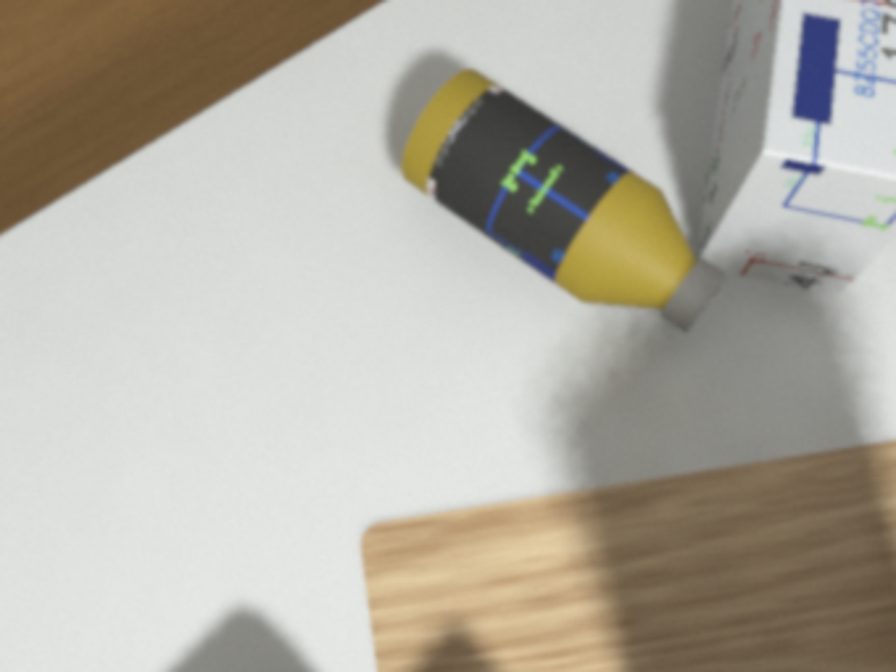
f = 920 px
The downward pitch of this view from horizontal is 67 degrees.
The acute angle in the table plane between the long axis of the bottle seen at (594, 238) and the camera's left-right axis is 38 degrees.
